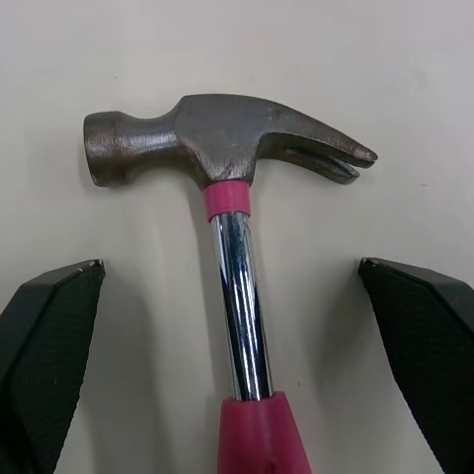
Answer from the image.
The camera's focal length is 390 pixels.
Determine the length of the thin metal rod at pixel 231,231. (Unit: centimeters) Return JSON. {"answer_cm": 4.3}
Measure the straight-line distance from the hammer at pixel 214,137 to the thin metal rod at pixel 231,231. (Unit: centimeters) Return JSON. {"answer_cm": 2.4}
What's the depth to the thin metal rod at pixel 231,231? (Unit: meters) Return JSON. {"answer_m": 0.094}
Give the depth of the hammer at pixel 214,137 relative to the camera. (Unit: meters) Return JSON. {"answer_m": 0.097}
